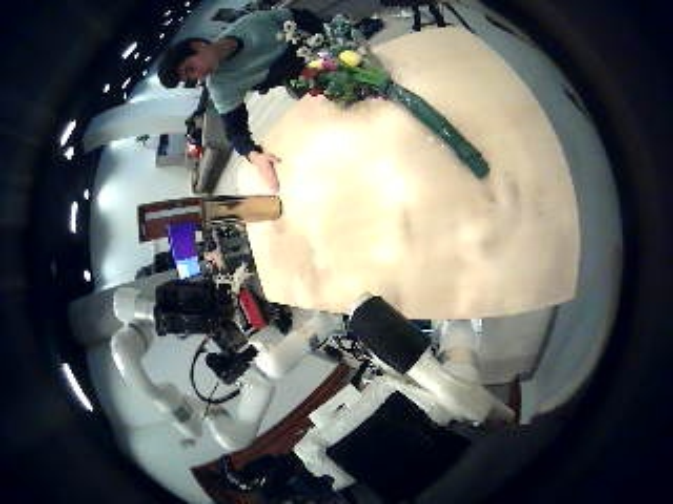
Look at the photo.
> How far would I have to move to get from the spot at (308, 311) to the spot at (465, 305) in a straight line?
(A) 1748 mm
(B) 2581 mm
A
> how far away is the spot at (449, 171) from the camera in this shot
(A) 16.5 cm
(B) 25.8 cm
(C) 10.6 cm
B
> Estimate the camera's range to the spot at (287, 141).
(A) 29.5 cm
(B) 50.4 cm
B
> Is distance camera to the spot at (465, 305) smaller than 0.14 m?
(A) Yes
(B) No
B
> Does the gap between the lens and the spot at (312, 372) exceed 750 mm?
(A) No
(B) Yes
B
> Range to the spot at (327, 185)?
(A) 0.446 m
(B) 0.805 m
A
